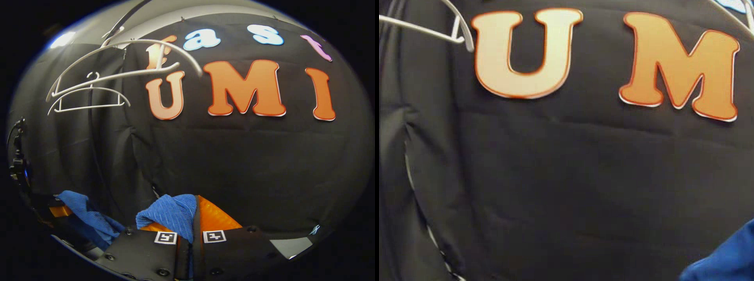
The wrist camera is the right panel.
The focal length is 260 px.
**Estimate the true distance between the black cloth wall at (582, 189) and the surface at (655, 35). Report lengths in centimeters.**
Around 52.3 cm

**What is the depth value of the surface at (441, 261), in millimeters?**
Around 748 mm

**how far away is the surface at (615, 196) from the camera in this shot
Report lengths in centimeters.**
Around 67.8 cm

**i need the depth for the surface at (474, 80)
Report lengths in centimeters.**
Around 69.3 cm

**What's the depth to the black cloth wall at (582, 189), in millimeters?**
Around 688 mm

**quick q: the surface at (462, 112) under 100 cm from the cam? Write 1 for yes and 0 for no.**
1

